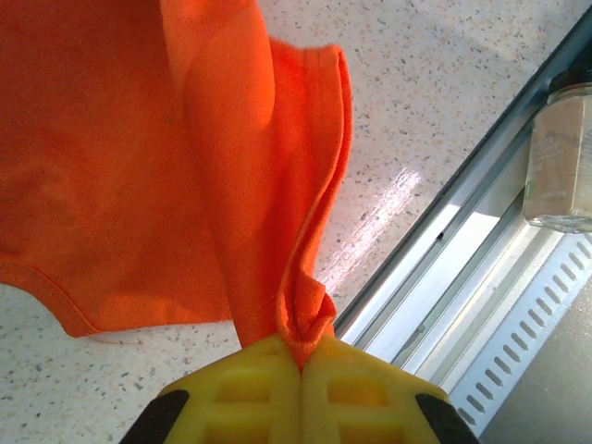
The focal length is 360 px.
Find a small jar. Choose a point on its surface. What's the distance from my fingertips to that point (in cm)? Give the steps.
Where the fingertips would meet: pixel (300, 353), depth: about 9.3 cm
Small jar: pixel (560, 147), depth: about 23.6 cm
Ahead = object depth - fingertip depth = 23.6 - 9.3 = 14.3 cm
Right of the fingertips: about 17.4 cm
Down from the fingertips: about -8.3 cm
Distance = sqrt(ahead^2 + right^2 + down^2) = sqrt(14.3^2 + 17.4^2 + (-8.3)^2) = 24.0 cm
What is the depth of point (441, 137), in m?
0.250
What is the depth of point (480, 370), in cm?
25.6
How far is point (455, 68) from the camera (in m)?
0.253
